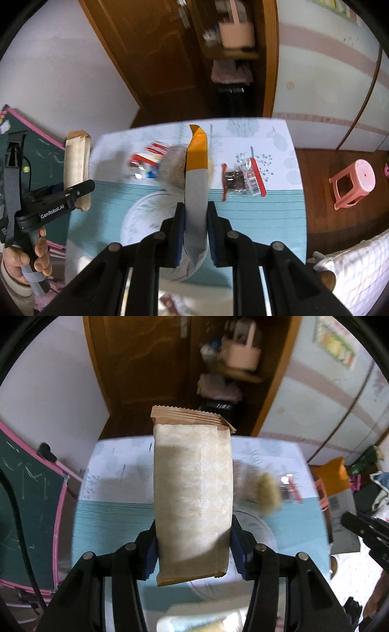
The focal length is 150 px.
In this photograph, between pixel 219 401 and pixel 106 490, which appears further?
pixel 219 401

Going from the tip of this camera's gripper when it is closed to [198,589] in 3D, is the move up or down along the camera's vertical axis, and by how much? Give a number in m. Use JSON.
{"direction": "down", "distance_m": 0.169}

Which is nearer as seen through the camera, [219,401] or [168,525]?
[168,525]

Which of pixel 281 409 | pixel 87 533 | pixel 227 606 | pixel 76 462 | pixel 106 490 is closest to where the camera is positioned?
pixel 227 606

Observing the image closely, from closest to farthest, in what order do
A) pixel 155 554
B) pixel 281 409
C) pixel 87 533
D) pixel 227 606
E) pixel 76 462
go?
1. pixel 155 554
2. pixel 227 606
3. pixel 87 533
4. pixel 281 409
5. pixel 76 462

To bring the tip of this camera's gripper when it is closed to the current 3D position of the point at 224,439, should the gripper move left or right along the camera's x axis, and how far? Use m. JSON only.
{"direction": "right", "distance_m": 0.021}

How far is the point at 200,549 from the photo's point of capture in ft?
0.30

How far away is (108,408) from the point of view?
1249mm

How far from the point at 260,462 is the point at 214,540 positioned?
332 mm

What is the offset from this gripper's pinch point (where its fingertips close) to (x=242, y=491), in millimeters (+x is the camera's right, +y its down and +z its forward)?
(97, -14, 151)

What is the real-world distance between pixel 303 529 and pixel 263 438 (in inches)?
30.48

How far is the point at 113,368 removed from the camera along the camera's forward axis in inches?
34.67

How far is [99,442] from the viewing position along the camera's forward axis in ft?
1.25

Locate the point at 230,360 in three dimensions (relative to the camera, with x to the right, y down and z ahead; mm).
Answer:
(197, -639, 592)

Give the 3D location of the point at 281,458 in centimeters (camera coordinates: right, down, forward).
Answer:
(25.8, -6.5, 38.1)

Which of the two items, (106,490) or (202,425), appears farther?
(106,490)

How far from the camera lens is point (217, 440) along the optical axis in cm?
9.7

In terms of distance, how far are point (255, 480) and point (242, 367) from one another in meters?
0.70

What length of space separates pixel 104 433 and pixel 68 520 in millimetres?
883

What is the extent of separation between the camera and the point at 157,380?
107.2 cm

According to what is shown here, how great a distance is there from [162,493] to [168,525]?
20 mm

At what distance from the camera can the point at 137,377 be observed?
3.321ft

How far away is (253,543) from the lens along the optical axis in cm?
7.9

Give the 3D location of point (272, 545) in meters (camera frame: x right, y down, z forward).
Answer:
(0.170, 0.139, 0.268)

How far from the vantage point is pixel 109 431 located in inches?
50.16

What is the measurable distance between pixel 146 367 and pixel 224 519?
1357 mm

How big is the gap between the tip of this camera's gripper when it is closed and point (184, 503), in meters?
0.05
